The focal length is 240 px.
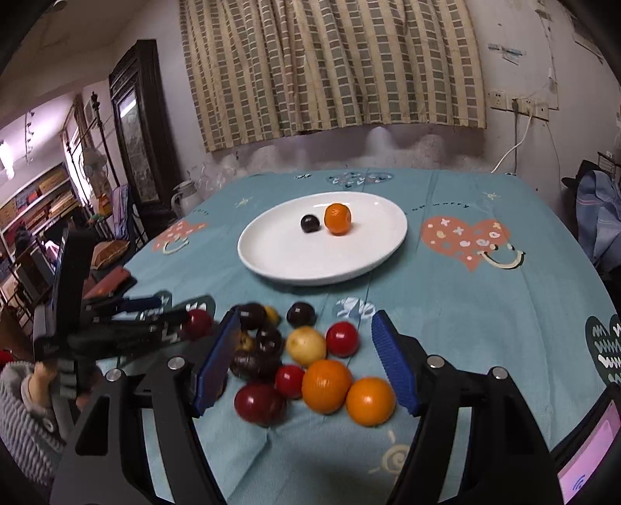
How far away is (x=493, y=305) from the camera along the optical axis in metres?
0.196

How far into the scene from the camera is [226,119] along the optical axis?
106.3cm

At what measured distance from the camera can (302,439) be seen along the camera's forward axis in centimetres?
14.5

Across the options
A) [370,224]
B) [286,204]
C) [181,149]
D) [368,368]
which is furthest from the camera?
[181,149]

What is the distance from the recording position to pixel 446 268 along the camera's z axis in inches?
10.28

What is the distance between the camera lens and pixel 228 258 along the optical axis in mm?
379

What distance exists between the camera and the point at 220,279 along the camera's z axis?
33.7cm

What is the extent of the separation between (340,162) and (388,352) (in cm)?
114.5

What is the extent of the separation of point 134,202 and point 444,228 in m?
2.150

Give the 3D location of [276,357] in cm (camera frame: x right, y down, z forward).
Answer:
(-3.0, 9.9, 21.2)

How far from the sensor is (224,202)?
0.629 metres

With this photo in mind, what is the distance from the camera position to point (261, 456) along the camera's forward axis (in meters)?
0.135

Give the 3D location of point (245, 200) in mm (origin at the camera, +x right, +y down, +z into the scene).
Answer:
(-164, -140, 602)

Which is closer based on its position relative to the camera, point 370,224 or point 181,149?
point 370,224

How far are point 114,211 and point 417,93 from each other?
90.01 inches

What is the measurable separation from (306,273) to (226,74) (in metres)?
1.239

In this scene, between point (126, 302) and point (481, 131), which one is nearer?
point (126, 302)

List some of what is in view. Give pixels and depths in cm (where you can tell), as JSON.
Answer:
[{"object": "brown phone case", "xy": [113, 284], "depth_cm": 35.1}, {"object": "white oval plate", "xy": [311, 274]}, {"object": "red apple", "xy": [199, 323], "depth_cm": 24.1}, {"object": "white jug", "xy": [183, 198], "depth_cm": 100.6}, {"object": "orange", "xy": [338, 219], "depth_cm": 34.9}, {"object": "lit phone screen", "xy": [594, 447]}]
